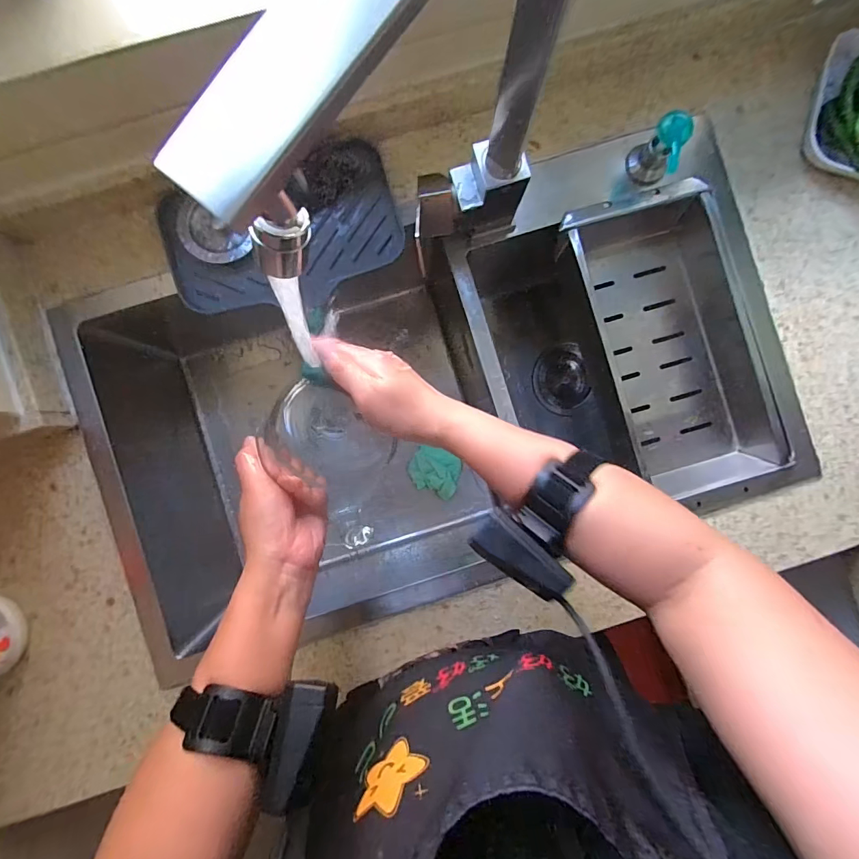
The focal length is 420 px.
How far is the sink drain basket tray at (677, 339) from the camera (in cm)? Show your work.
Endpoints: (639, 195), (734, 485)
Real span ≈ 35.8 cm
Span in pixels = sqrt((734 - 639)^2 + (485 - 195)^2) = 305 px
Depth = focal length * real span / span in pixels = 420 * 35.8 / 305 = 49.3 cm
